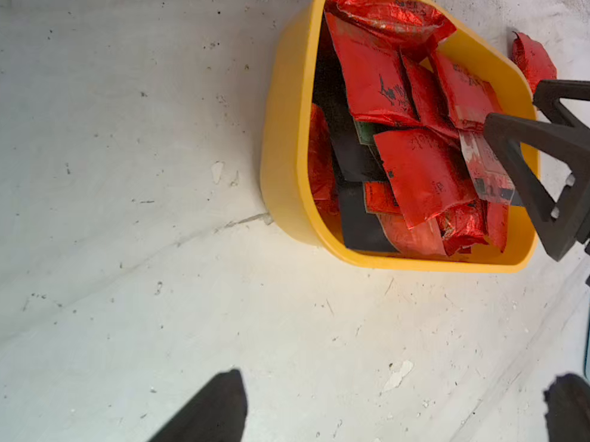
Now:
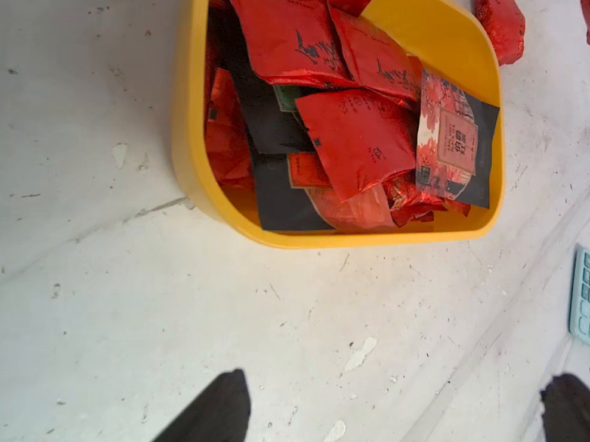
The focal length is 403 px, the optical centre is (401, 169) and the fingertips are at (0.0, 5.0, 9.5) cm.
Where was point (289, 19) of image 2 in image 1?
[374, 65]
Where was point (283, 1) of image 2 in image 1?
[369, 49]
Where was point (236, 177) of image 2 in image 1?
[320, 199]
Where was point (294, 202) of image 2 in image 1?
[368, 225]
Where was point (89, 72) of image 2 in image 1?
[200, 98]
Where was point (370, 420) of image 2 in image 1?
out of view
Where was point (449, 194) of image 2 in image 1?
[489, 229]
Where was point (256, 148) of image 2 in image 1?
[341, 175]
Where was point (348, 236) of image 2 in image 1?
[405, 260]
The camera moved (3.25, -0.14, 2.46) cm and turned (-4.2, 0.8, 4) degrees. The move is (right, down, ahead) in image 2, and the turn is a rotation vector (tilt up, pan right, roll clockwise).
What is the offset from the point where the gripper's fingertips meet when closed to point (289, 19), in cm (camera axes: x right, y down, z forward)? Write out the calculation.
In image 1: (374, 65)
Lens distortion: small
Without the rotation = (374, 65) rotated by (4.2, -0.8, -4) degrees = (359, 35)
Disparity in x = 359 - 289 = 70 px
Pixels from centre = 359 - 401 = -42 px
Depth = (focal length * move right - pixels from centre * move ahead) / disparity = (403 * 3.25 - (-42) * 2.46) / 70 = (1309.75 - (-103.32)) / 70 = 1413.07 / 70 = 20.2 cm
Right of the camera ≈ -5.6 cm
Down from the camera ≈ -7.0 cm
From the fingertips = (right, down, depth) - fingertips = (-5.6, -7.0, 20.2) - (0.0, 5.0, 9.5) = (-5.6, -12.0, 10.7) cm
Between the fingers? no
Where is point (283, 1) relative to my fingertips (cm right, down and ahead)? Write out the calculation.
In image 1: (369, 49)
Lens distortion: small
Without the rotation = (369, 49) rotated by (4.2, -0.8, -4) degrees = (353, 19)
Disparity in x = 353 - 283 = 70 px
Pixels from centre = 353 - 401 = -48 px
Depth = (focal length * move right - pixels from centre * move ahead) / disparity = (403 * 3.25 - (-48) * 2.46) / 70 = (1309.75 - (-118.08)) / 70 = 1427.83 / 70 = 20.4 cm
Right of the camera ≈ -6.0 cm
Down from the camera ≈ -8.0 cm
From the fingertips = (right, down, depth) - fingertips = (-6.0, -8.0, 20.4) - (0.0, 5.0, 9.5) = (-6.0, -13.0, 10.9) cm
Between the fingers? no
